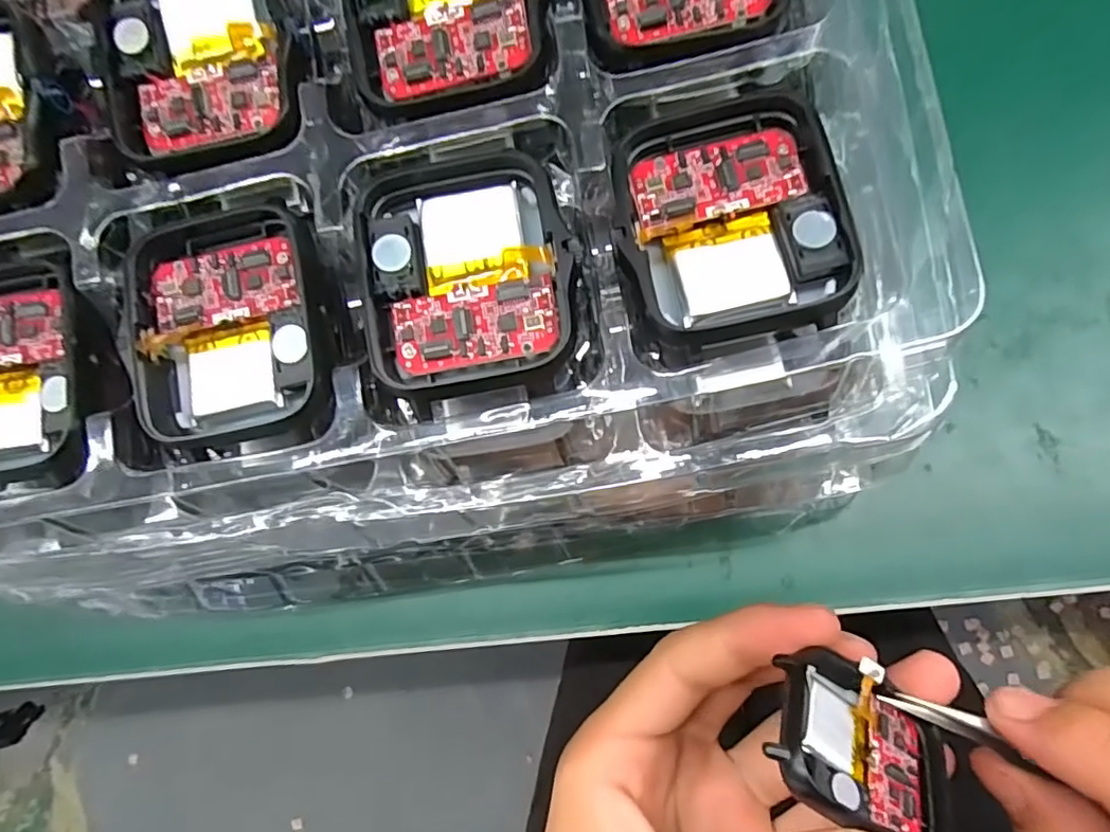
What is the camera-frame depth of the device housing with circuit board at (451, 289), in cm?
11.1
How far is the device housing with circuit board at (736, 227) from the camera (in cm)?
10.7
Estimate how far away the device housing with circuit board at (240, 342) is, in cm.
11.7
